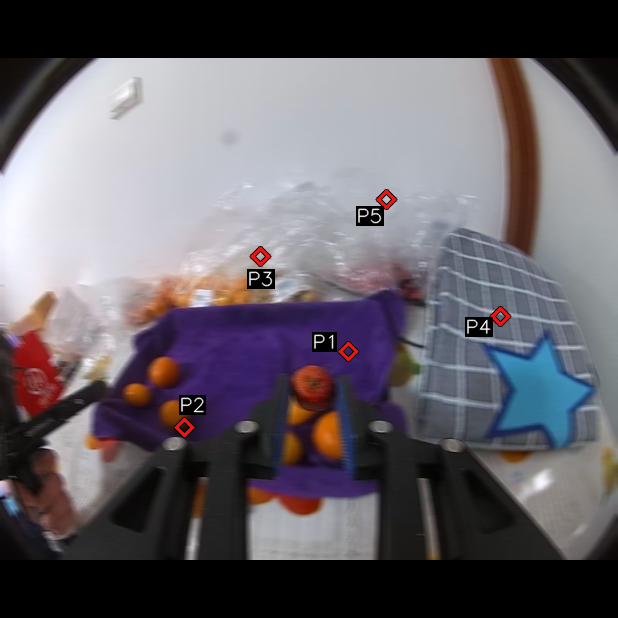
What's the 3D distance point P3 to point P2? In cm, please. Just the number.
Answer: 29.4
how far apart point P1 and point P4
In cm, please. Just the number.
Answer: 19.8
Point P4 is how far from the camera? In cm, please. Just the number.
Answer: 22.6
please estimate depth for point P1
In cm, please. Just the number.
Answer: 27.0
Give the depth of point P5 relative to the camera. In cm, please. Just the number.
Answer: 24.5
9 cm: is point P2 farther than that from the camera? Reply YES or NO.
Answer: YES.
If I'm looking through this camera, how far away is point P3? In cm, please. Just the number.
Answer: 39.3
